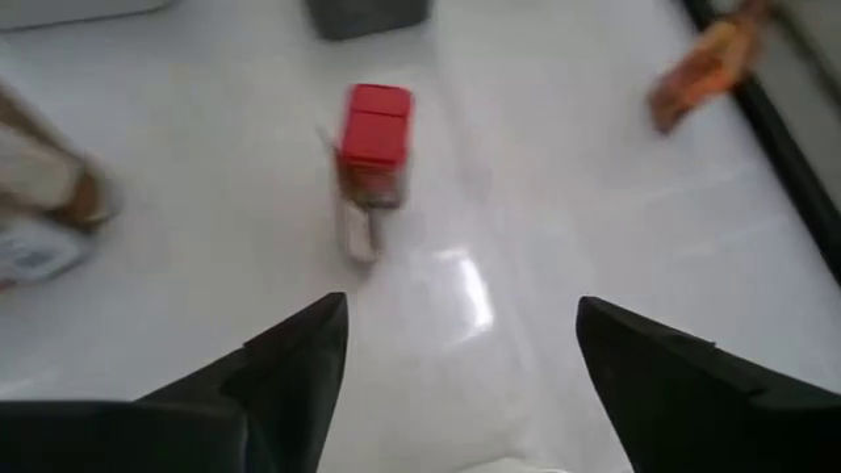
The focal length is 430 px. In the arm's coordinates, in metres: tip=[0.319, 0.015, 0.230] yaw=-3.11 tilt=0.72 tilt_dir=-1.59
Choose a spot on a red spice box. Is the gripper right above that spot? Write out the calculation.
Red spice box: at (375, 138)
Going straight down, the gripper lands at: (426, 371)
Offset right in the image ≈ -0.040 m
Offset up in the image ≈ 0.147 m
Image right, in the arm's axes = (cos(yaw), sin(yaw)) = (cos(-3.11), sin(-3.11)) = (-1.000, -0.032)
Image up, in the arm's axes = (-sin(yaw), cos(yaw)) = (0.032, -1.000)
Move = offset right * image right + offset up * image up = -0.040 * (-1.000, -0.032) + 0.147 * (0.032, -1.000) = (0.045, -0.146) m
New position = tip + move = (0.319, 0.015) + (0.045, -0.146) = (0.364, -0.131) m
Distance to move = sqrt(0.045^2 + (-0.146)^2) = 0.153 m
Lined up (within 0.02 m)? 0.153 >= 0.02, so no
